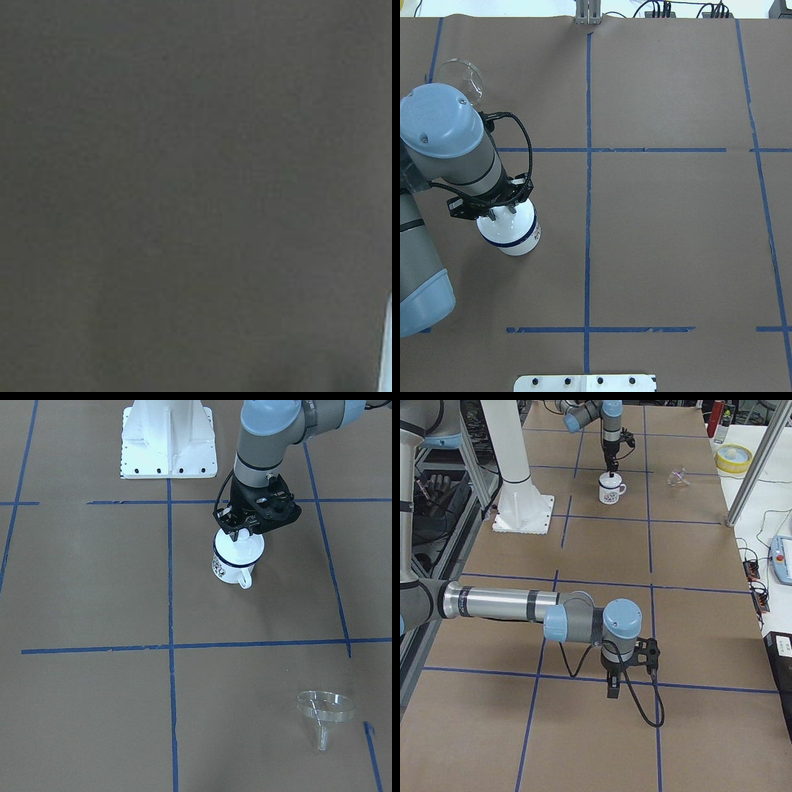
Quick one: depth of the point at (x=155, y=165)? A rough figure will do.

Around 0.30 m

what depth is the point at (x=335, y=333) at
A rough figure will do.

Around 0.28 m

How much distance separates the camera from the point at (x=247, y=366)? A rough figure will do.

Around 0.29 m

